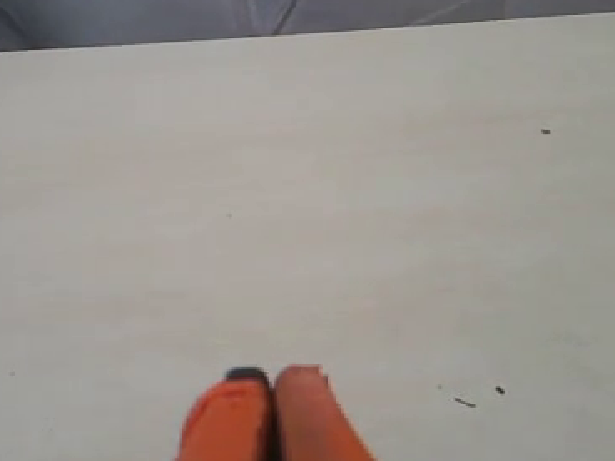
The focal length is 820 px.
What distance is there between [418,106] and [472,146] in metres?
0.064

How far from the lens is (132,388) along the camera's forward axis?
0.356 meters

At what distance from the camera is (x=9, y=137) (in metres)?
0.537

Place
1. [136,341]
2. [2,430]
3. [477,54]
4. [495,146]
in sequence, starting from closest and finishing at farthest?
[2,430] → [136,341] → [495,146] → [477,54]

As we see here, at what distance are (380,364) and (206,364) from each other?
0.254 feet

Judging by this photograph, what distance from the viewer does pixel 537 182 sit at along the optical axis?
0.497 metres

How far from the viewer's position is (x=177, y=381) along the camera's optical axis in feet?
1.179

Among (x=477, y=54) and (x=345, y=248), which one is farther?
(x=477, y=54)

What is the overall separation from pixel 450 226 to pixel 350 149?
10.1 centimetres

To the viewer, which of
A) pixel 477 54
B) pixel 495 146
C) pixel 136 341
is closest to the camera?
pixel 136 341

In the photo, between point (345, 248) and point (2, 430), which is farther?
point (345, 248)

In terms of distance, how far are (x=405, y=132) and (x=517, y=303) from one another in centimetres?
17.8

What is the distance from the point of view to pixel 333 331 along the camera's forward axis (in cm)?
38.8

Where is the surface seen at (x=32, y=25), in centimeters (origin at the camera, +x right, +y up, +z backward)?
(-28.2, 21.0, -82.9)

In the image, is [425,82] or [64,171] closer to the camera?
[64,171]

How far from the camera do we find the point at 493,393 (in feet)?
1.176

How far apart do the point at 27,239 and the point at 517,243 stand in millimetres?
265

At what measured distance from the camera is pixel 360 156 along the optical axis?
1.711 ft

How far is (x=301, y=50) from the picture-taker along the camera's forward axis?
663 mm

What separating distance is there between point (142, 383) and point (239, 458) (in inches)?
11.05

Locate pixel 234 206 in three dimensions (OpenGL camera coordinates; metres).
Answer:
(-0.042, 0.014, -0.474)

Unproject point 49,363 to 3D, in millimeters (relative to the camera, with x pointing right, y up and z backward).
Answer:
(-116, -60, -367)

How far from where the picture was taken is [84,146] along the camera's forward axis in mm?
530
